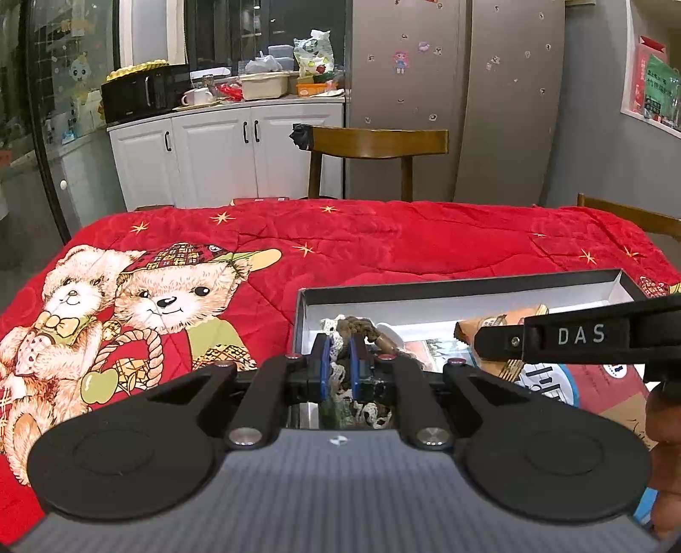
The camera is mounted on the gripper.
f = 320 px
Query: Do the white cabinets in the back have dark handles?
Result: Yes, the white cabinet doors have dark handles.
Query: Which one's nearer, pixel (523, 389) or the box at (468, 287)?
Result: pixel (523, 389)
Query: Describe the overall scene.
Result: A black gripper is in the foreground, facing an open box of assorted items that sits on a red quilted cover with cartoon bears. Behind it are wooden chairs, white cabinets with a cluttered counter, and a large grey-brown fridge-like unit with small stickers or magnets. A hand is partly visible at the right edge.
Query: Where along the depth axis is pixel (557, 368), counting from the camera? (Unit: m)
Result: 0.190
